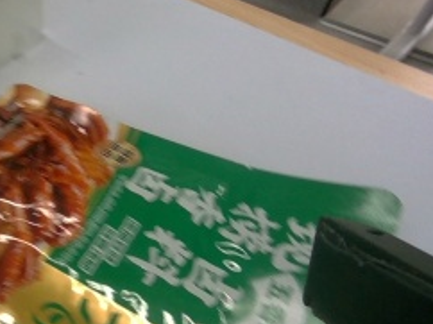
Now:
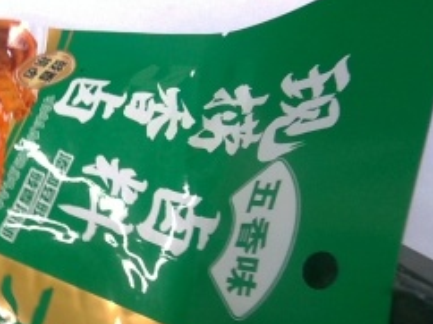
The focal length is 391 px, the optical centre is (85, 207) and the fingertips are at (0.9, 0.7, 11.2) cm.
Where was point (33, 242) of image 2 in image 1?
[105, 278]
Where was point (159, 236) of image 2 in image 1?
[199, 292]
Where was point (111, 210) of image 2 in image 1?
[166, 266]
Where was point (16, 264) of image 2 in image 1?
[91, 291]
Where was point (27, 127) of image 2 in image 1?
[104, 194]
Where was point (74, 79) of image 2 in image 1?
[141, 167]
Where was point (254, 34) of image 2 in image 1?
[270, 178]
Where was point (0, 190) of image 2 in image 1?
[81, 235]
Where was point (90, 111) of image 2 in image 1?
[152, 194]
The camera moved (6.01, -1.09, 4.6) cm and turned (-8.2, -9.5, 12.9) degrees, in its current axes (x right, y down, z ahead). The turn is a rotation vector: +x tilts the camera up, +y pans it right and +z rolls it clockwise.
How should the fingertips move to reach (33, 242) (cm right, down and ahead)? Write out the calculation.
In image 1: (105, 278)
Lens distortion: small
Corrected for the turn = (105, 278) rotated by (8.2, 9.5, -12.9) degrees = (179, 209)
Parallax in x = 179 - 33 = 146 px
Pixels from centre = 179 - 85 = 94 px
Depth = (focal length * move right - pixels from centre * move ahead) / parallax = (391 * 6.01 - 94 * 4.6) / 146 = (2349.91 - 432.4) / 146 = 1917.51 / 146 = 13.1 cm
Right of the camera = (x - centre x) * depth / focal length = (33 - 85) * 13.1 / 391 = -1.7 cm
Down from the camera = (y - centre y) * depth / focal length = (242 - 207) * 13.1 / 391 = 1.2 cm
From the fingertips = (right, down, depth) - fingertips = (-1.7, 1.2, 13.1) - (0.9, 0.7, 11.2) = (-2.6, 0.5, 1.9) cm
Between the fingers? no
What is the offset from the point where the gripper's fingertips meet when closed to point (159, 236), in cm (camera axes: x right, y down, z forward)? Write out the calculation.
In image 1: (199, 292)
Lens distortion: small
Corrected for the turn = (199, 292) rotated by (8.2, 9.5, -12.9) degrees = (282, 203)
Parallax in x = 282 - 159 = 123 px
Pixels from centre = 282 - 85 = 197 px
Depth = (focal length * move right - pixels from centre * move ahead) / parallax = (391 * 6.01 - 197 * 4.6) / 123 = (2349.91 - 906.2) / 123 = 1443.71 / 123 = 11.7 cm
Right of the camera = (x - centre x) * depth / focal length = (159 - 85) * 11.7 / 391 = 2.2 cm
Down from the camera = (y - centre y) * depth / focal length = (236 - 207) * 11.7 / 391 = 0.9 cm
From the fingertips = (right, down, depth) - fingertips = (2.2, 0.9, 11.7) - (0.9, 0.7, 11.2) = (1.3, 0.2, 0.5) cm
Between the fingers? yes
